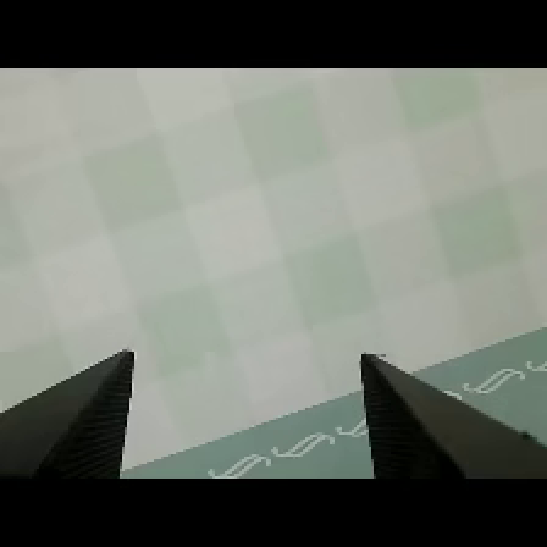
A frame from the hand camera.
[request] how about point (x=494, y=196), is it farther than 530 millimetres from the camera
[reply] no
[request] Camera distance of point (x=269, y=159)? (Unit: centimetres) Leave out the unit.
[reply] 29
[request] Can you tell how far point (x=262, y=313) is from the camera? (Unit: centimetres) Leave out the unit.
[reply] 29
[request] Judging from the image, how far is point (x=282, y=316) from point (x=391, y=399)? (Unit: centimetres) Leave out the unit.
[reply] 19
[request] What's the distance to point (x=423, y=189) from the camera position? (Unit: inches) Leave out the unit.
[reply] 11
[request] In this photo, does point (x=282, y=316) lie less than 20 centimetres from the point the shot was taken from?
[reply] no
